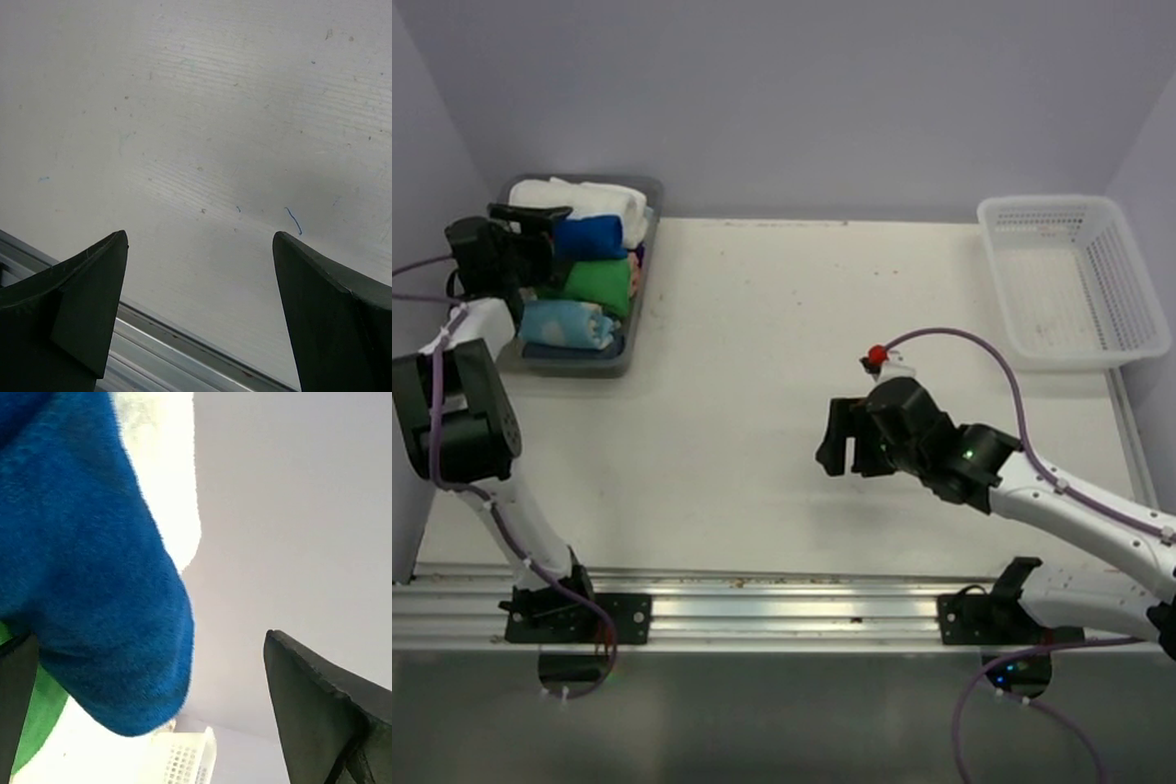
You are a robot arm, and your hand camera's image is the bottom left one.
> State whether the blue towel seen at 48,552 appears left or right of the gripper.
left
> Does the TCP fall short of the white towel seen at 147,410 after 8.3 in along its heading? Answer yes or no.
no
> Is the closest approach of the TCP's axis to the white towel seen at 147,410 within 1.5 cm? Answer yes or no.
no
